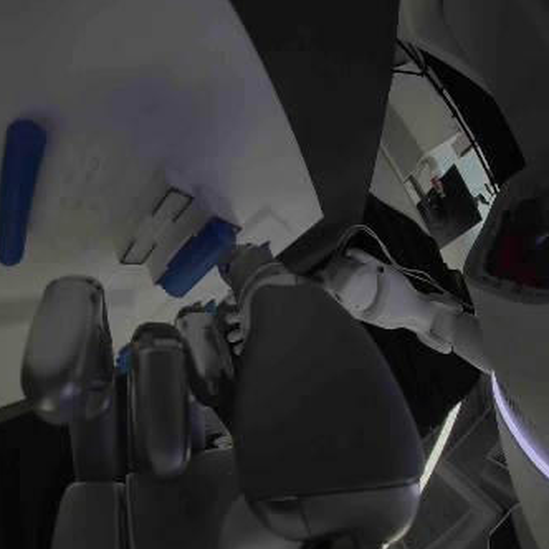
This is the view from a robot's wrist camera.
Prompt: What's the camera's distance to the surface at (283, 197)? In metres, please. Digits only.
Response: 0.215

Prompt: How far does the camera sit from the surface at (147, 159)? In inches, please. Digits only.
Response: 3.5

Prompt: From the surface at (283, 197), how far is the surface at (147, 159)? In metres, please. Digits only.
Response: 0.142

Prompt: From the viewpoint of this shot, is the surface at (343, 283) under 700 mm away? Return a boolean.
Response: True

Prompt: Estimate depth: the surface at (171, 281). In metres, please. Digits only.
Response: 0.146

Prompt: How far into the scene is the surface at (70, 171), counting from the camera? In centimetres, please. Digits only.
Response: 6.3

